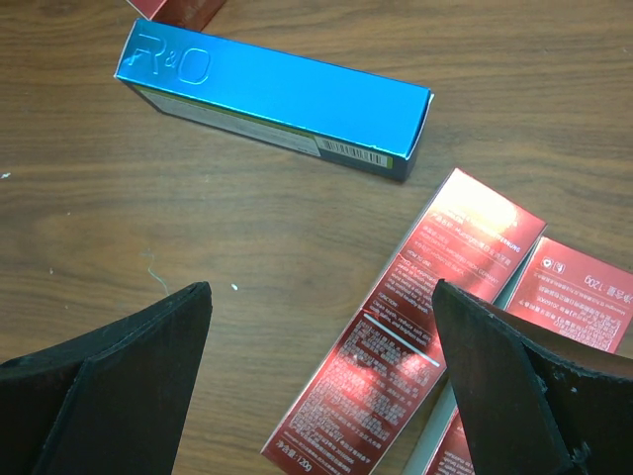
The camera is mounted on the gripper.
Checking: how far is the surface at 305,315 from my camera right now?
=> about 26.0 cm
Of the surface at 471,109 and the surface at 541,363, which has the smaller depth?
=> the surface at 541,363
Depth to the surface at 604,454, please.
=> about 6.0 cm
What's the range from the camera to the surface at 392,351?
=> about 20.8 cm
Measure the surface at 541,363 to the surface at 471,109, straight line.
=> about 20.8 cm
